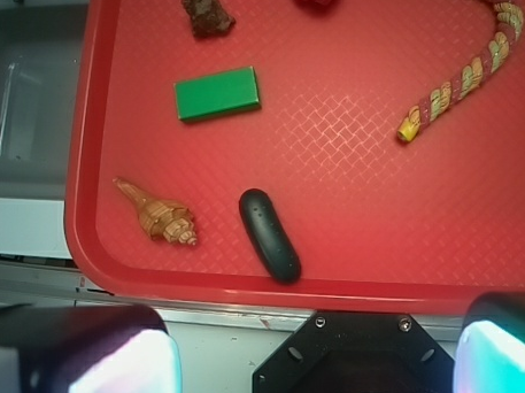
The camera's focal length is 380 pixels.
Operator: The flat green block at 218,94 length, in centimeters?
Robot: 6.2 cm
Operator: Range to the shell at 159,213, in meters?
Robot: 0.258 m
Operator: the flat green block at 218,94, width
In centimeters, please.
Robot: 3.0 cm
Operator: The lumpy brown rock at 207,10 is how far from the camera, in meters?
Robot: 0.270 m
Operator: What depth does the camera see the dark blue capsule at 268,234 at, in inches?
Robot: 10.1 in
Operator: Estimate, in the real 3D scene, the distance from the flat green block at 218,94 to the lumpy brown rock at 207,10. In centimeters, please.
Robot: 6.1 cm
